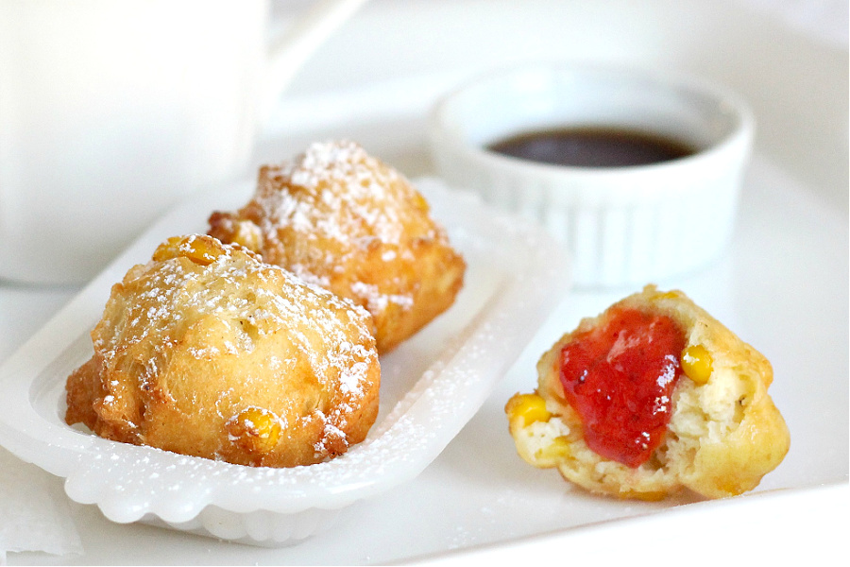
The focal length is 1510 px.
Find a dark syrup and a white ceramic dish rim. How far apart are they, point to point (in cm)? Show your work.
Dark syrup: at (593, 147), depth ~ 35.5 cm
White ceramic dish rim: at (599, 173), depth ~ 32.5 cm
Gap in the image plane ~ 0.9 cm
Depth gap = 35.5 - 32.5 = 3.0 cm
Straight-line distance = sqrt(gap in the image plane**2 + depth gap**2) = sqrt(0.9**2 + 3.0**2) = 3.1 cm
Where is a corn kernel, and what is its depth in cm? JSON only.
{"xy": [189, 249], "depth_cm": 25.3}
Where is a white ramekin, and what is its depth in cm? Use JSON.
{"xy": [603, 197], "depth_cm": 32.7}
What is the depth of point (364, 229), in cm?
28.1
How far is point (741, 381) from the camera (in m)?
0.247
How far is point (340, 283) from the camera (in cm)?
27.7
